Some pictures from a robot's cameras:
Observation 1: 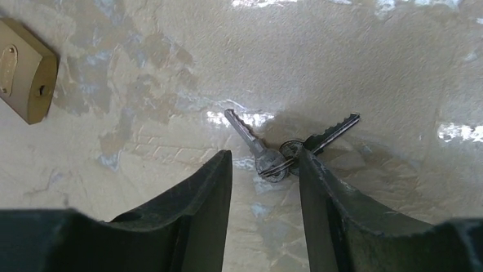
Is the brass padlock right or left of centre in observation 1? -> left
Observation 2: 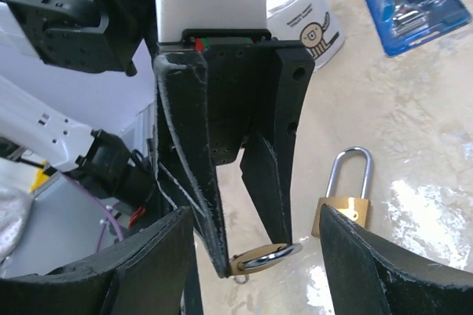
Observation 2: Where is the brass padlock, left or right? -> right
